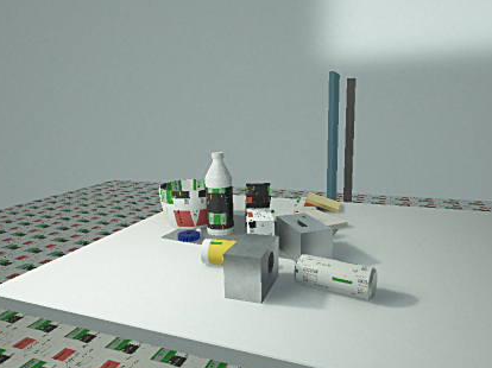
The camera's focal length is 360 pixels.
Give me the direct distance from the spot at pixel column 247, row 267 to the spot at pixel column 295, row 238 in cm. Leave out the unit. 17.9
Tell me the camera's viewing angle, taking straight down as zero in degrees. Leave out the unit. 79
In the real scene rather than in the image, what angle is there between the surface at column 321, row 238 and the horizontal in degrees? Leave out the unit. 90
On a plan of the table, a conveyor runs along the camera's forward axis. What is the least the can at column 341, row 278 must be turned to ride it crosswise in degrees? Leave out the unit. 31
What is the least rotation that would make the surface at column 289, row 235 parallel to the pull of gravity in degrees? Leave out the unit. 0
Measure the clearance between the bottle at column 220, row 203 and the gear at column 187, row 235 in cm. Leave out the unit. 3.0
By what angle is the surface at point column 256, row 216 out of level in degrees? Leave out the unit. 2
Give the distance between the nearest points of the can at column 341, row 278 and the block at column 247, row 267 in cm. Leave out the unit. 3.8
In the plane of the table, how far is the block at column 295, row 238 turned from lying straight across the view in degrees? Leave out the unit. 73
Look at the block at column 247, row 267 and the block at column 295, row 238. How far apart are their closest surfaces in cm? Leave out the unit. 5.6
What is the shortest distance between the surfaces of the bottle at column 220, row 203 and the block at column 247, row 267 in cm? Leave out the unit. 22.3
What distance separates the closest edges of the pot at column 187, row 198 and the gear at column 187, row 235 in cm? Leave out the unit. 4.0
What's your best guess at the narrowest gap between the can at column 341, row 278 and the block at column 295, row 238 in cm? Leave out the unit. 3.8
